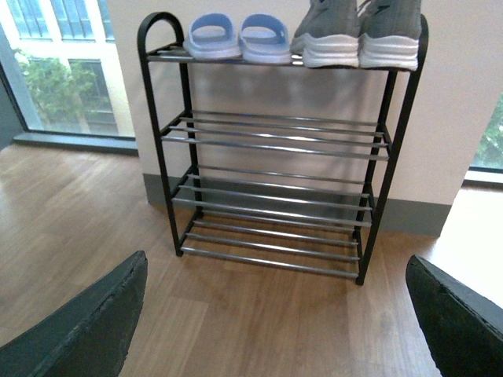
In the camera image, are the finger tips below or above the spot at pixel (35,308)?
The finger tips appear above the spot at pixel (35,308) in the camera image.
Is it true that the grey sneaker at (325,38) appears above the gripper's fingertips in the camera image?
Yes.
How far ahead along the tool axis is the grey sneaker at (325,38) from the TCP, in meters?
Close to 0.437 m.
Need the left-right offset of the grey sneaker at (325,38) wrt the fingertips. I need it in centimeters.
Something like 10.0 cm right.
